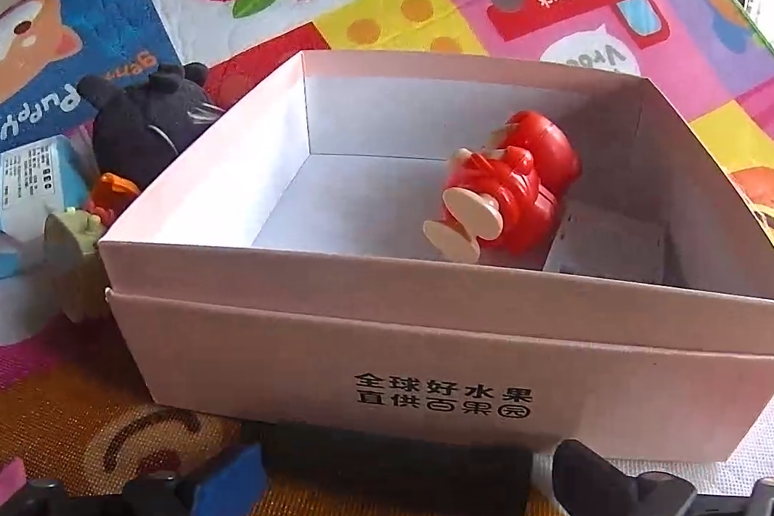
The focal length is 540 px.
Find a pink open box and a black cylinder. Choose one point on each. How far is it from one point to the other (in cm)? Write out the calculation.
Pink open box: pixel (547, 366), depth ≈ 13.6 cm
Black cylinder: pixel (401, 471), depth ≈ 15.1 cm
Offset across the image ≈ 4.9 cm
Depth offset = 15.1 − 13.6 = 1.5 cm
Total distance = √(offset across the image² + depth offset²) = √(4.9² + 1.5²) = 5.1 cm
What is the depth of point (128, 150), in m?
0.221
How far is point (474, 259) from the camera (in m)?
0.219
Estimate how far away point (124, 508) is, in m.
0.081
